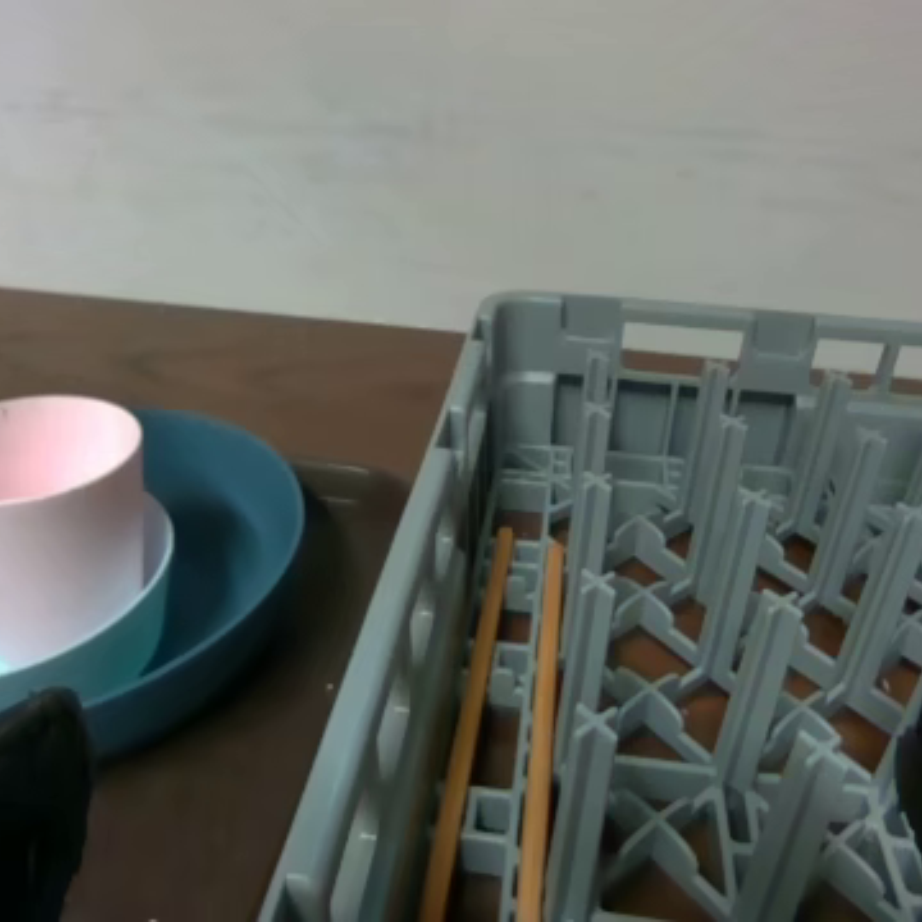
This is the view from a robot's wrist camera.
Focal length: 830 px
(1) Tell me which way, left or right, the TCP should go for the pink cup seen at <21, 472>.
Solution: Left
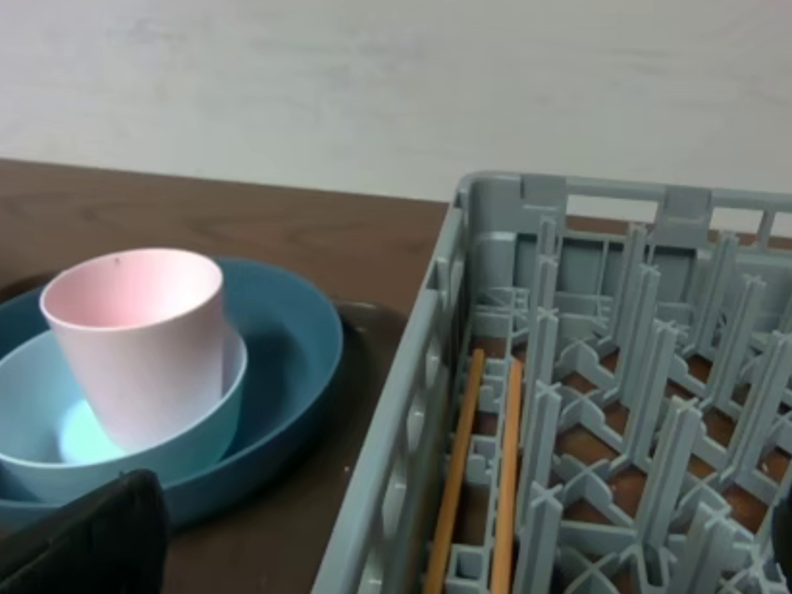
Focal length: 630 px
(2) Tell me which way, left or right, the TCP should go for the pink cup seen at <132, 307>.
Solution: Left
